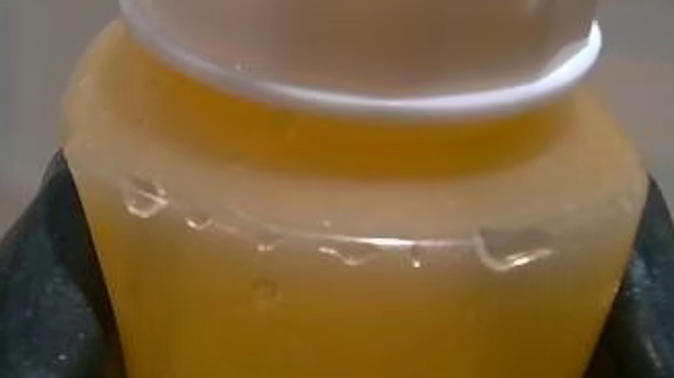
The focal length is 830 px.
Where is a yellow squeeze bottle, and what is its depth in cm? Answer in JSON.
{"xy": [362, 196], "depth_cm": 5.8}
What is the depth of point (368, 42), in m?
0.057
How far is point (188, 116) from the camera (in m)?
0.063
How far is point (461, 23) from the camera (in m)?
0.057
